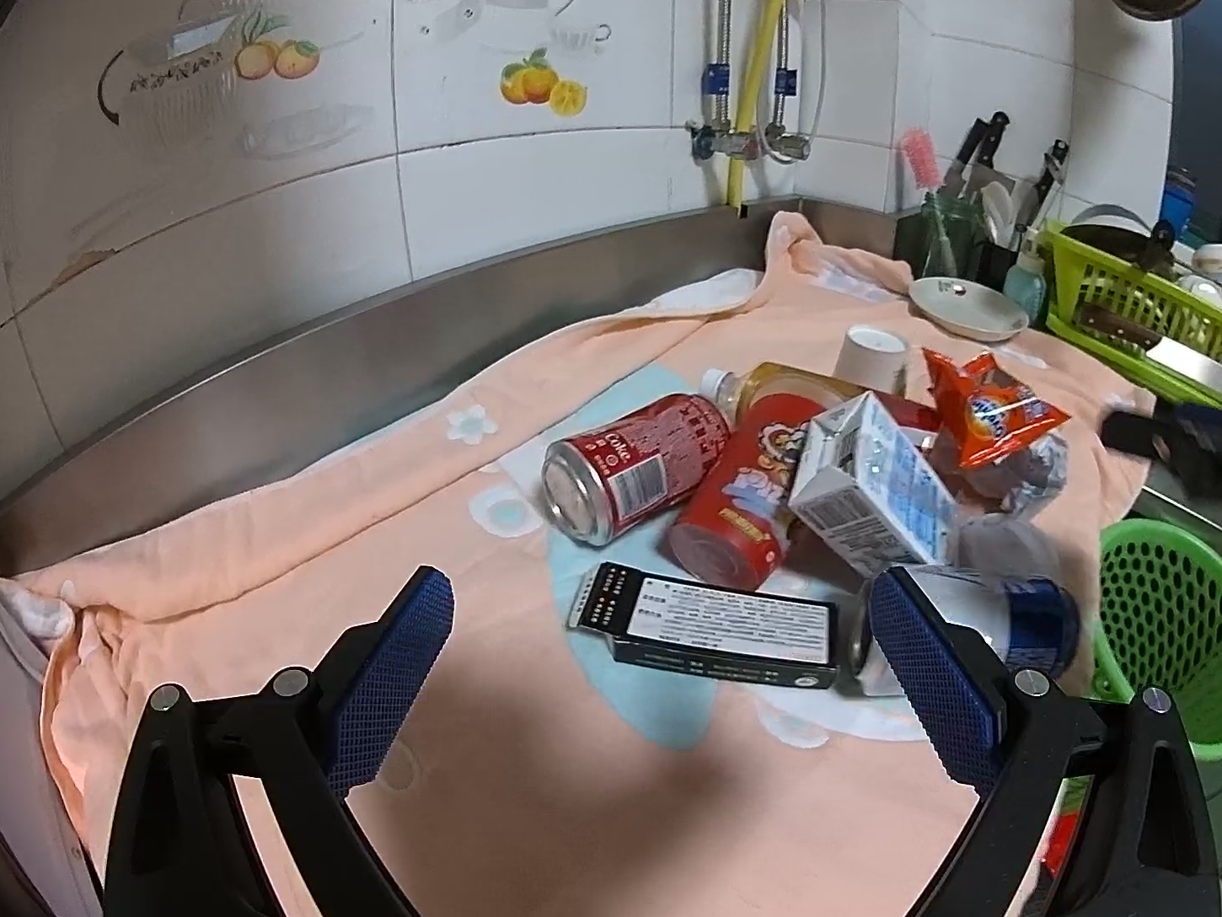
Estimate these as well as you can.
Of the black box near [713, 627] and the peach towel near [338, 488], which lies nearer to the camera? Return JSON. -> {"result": "black box"}
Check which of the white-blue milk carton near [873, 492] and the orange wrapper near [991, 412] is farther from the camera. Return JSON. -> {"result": "orange wrapper"}
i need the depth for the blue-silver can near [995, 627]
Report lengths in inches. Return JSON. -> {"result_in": 7.1}
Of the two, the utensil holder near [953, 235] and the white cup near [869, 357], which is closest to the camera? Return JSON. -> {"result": "white cup"}
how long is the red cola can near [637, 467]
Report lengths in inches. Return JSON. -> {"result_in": 4.6}
